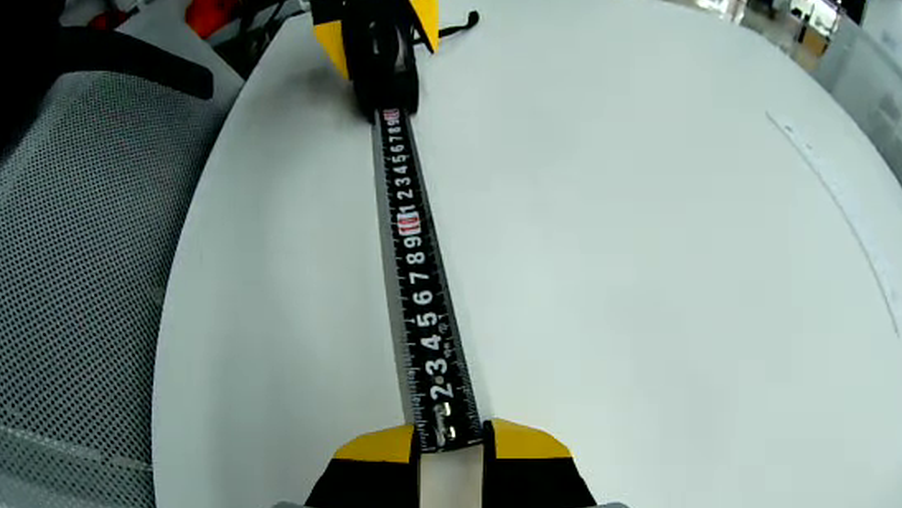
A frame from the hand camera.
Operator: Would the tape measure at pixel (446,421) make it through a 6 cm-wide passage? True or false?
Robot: true
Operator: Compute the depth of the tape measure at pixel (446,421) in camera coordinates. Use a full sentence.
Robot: In this image, the depth of the tape measure at pixel (446,421) is roughly 0.116 m.
